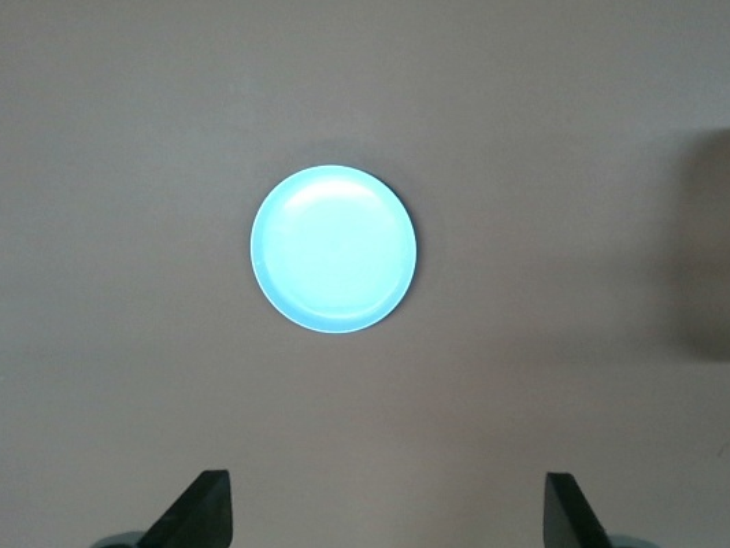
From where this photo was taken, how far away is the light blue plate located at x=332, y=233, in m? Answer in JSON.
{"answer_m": 0.593}
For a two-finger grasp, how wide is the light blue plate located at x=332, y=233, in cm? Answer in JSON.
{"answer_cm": 18.3}
